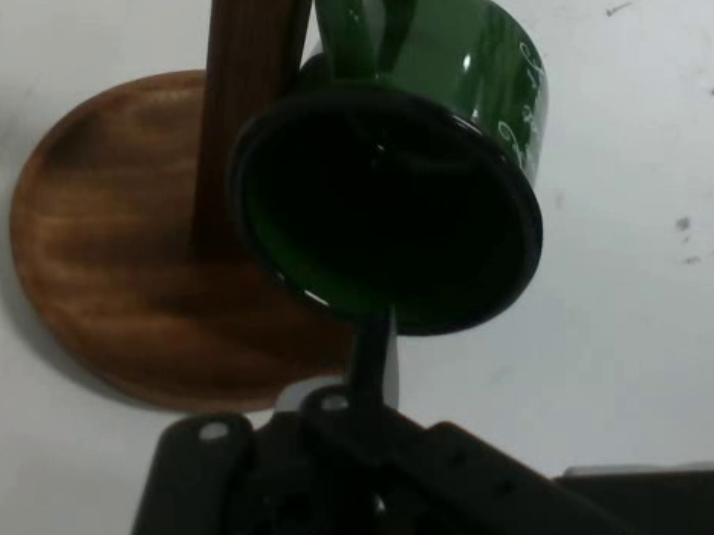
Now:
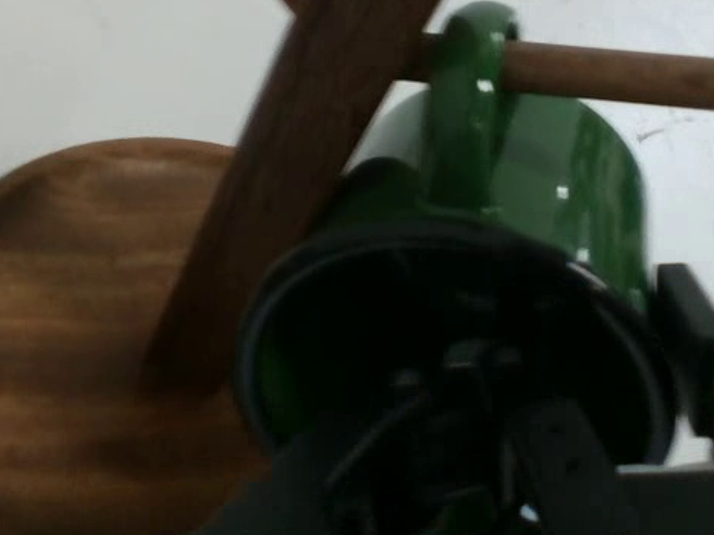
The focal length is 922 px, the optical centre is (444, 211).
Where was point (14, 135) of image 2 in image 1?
[71, 84]
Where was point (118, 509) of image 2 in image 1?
[183, 338]
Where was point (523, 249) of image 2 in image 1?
[399, 98]
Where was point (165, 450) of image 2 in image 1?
[213, 296]
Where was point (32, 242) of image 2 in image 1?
[95, 160]
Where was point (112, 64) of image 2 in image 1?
[138, 18]
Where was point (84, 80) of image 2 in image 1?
[118, 34]
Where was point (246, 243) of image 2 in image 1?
[229, 129]
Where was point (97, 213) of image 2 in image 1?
[140, 134]
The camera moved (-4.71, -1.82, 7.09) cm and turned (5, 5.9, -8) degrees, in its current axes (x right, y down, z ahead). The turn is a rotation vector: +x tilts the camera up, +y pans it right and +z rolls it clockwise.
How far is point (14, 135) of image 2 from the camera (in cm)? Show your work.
Match in image 1: (71, 84)
Lens distortion: small
Without the rotation = (71, 84) rotated by (-5, -5.9, 8) degrees = (-23, 102)
Disparity in x = -23 − 14 = -37 px
Pixels from centre = -23 − 444 = -467 px
Depth = (focal length × move right − pixels from centre × move ahead) / disparity = (922 × (-4.71) − (-467) × 7.09) / (-37) = (-4342.62 − (-3311.03)) / (-37) = -1031.59 / (-37) = 27.9 cm
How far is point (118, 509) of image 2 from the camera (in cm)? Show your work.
Match in image 1: (183, 338)
Lens distortion: small
Without the rotation = (183, 338) rotated by (-5, -5.9, 8) degrees = (51, 381)
Disparity in y = 381 − 509 = -128 px
Pixels from centre = 381 − 211 = 170 px
Depth = (focal length × move down − pixels from centre × move ahead) / disparity = (922 × (-1.82) − 170 × 7.09) / (-128) = (-1678.04 − 1205.3) / (-128) = -2883.34 / (-128) = 22.5 cm
